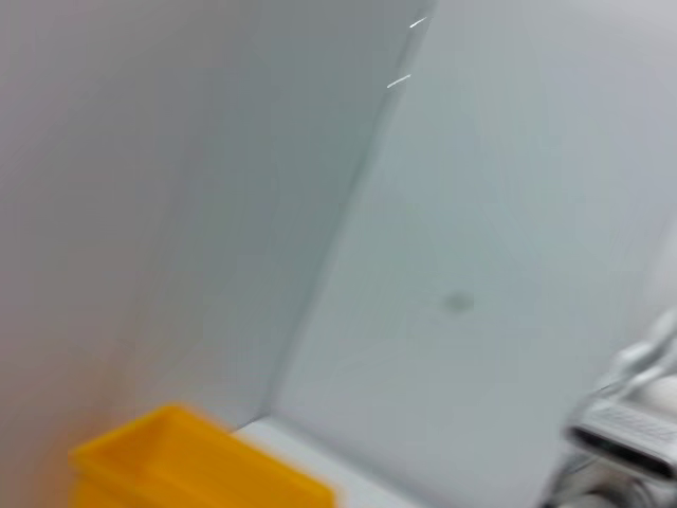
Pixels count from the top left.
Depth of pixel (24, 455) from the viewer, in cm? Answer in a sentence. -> It's roughly 47.4 centimetres from the lens.
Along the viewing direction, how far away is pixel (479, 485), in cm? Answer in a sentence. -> It's 90.0 centimetres away.
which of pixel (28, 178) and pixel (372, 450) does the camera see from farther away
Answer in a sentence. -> My answer is pixel (372, 450).
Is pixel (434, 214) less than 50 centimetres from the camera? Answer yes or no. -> no
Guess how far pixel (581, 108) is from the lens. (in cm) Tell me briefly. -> About 80.3 centimetres.
